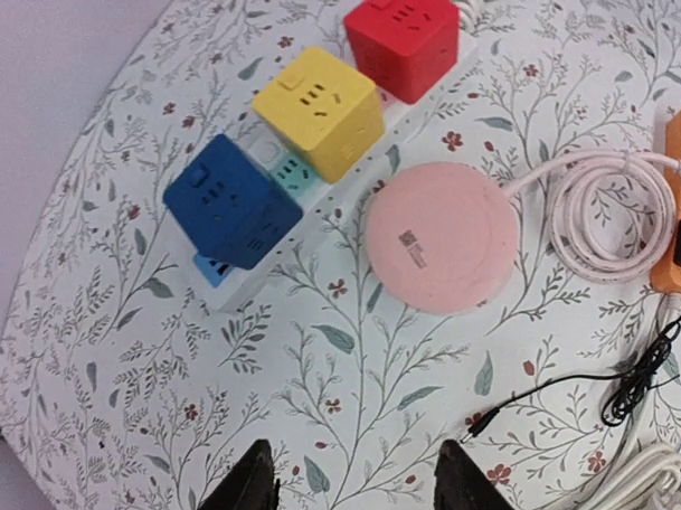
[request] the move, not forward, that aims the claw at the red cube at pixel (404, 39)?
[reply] 3.0 cm to the right and 12.5 cm up
